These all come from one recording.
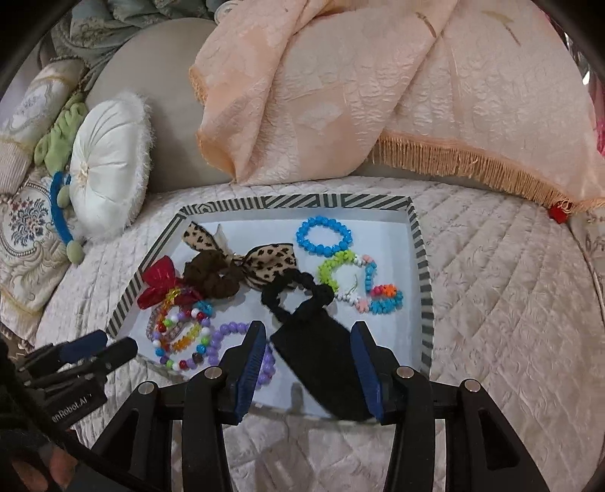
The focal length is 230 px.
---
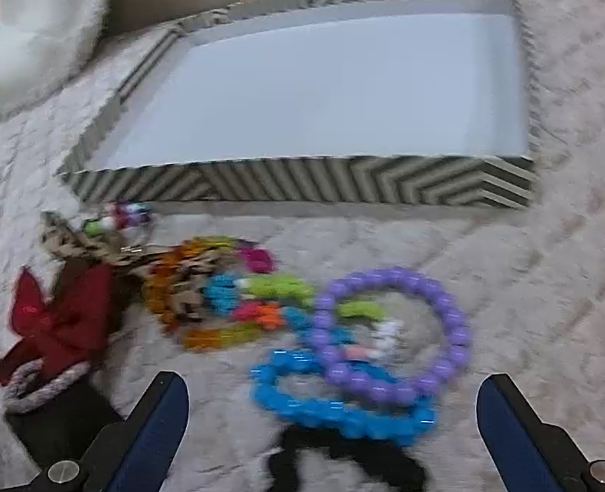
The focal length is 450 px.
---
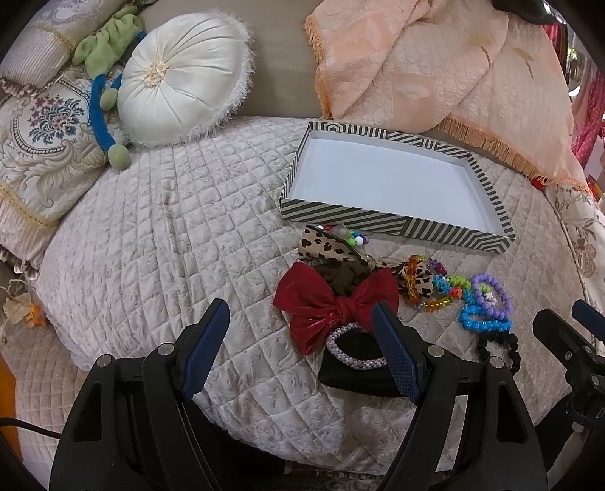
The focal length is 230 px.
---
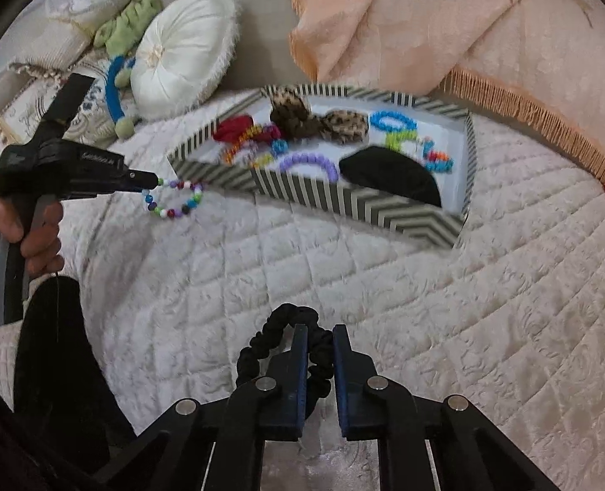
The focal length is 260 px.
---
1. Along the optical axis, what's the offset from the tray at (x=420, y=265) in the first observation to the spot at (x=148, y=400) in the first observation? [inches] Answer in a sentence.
I'd say -5.3 inches.
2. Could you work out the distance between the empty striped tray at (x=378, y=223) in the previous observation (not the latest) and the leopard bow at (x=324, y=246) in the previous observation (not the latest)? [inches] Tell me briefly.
Approximately 3.1 inches.
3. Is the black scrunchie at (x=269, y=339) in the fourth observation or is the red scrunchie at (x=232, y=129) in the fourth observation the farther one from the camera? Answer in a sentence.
The red scrunchie lies farther out.
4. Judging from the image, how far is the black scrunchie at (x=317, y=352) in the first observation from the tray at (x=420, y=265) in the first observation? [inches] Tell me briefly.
~4.7 inches
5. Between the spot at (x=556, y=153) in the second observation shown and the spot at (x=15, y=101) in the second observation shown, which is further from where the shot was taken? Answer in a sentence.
My answer is the spot at (x=15, y=101) in the second observation shown.
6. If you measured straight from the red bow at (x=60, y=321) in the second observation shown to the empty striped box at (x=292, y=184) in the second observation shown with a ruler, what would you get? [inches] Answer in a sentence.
It's about 5.8 inches.
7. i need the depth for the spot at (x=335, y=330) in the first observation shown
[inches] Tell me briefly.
Looks like 6.3 inches.
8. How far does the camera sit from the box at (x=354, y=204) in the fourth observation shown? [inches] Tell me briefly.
Roughly 7.6 inches from the viewpoint.
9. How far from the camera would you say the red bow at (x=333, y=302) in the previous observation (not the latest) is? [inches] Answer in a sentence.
It's 7.4 inches away.
